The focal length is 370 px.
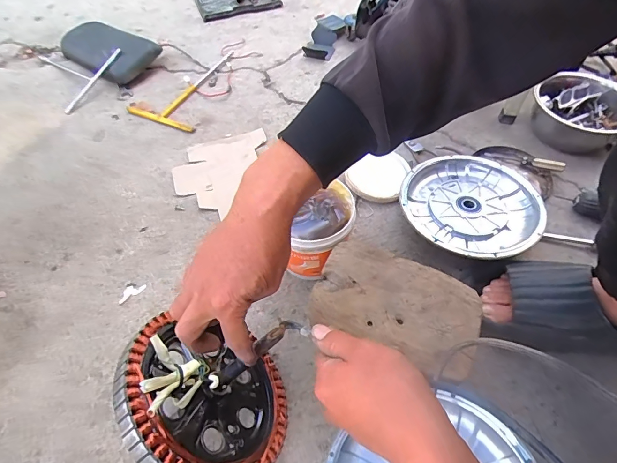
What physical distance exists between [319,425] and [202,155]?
52.6 centimetres

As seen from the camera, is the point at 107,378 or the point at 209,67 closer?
the point at 107,378

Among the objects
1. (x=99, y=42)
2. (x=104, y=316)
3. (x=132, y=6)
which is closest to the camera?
(x=104, y=316)

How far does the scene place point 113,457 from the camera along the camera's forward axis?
43.1 cm

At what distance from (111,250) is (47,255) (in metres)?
0.102

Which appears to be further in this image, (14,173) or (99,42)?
(99,42)

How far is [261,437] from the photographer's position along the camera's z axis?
393 millimetres

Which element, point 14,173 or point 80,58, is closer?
point 14,173

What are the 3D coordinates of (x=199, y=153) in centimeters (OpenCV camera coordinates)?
(-21.5, -15.6, 73.0)

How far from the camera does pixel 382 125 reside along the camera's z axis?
0.305 metres

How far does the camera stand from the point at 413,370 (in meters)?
0.247

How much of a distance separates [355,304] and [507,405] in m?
0.238

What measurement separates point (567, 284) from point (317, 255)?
1.054 ft

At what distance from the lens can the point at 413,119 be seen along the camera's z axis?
1.033ft

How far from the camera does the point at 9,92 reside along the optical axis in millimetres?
850

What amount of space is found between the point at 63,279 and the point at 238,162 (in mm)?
354

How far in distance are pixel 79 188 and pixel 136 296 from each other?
26.9 centimetres

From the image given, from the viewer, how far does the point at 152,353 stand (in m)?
0.368

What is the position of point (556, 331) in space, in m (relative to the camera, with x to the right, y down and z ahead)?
(0.308, 0.124, 0.457)

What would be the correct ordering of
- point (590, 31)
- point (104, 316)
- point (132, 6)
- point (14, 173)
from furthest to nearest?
point (132, 6), point (14, 173), point (104, 316), point (590, 31)

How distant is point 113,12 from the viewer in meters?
1.029

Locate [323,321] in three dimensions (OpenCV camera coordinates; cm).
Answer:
(1.7, 10.3, 42.1)

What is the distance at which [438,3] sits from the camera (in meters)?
0.278
